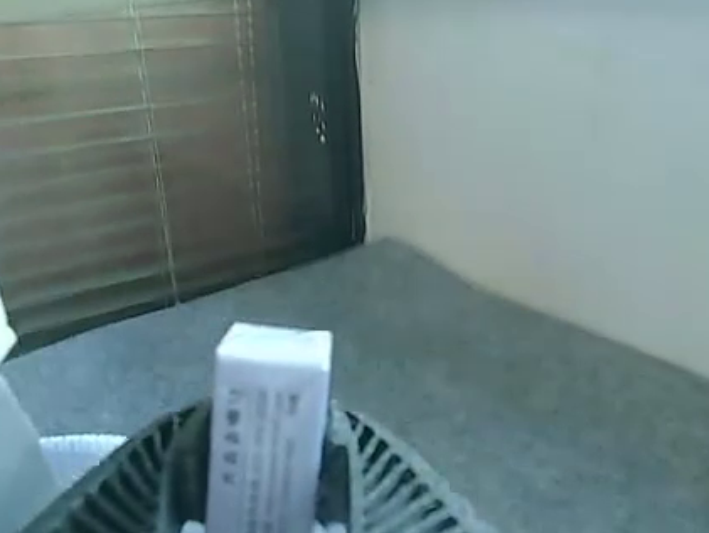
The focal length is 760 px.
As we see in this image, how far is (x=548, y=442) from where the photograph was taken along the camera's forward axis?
16.83 inches

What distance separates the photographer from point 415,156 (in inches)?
25.74

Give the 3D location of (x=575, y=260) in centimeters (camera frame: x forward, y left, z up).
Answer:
(54.4, -15.4, 0.4)

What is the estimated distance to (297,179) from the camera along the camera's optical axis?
715mm

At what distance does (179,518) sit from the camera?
10.8 cm

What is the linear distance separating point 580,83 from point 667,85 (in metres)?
0.060

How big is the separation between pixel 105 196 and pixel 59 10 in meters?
0.146

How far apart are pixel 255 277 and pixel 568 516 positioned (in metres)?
0.408

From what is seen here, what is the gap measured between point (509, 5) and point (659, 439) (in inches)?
11.73

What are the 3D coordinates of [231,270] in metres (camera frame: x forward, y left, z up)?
(0.703, 0.115, -0.004)

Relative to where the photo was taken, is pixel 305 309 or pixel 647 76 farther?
pixel 305 309

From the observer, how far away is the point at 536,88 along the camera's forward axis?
1.744ft

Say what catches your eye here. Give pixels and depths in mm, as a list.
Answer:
- white rectangular stick (268, 447): 112 mm

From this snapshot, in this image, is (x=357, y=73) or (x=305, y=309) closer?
(x=305, y=309)

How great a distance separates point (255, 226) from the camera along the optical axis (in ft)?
2.324

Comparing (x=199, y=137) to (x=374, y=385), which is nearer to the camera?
(x=374, y=385)

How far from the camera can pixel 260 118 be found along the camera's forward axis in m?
0.683

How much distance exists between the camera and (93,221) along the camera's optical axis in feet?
2.028
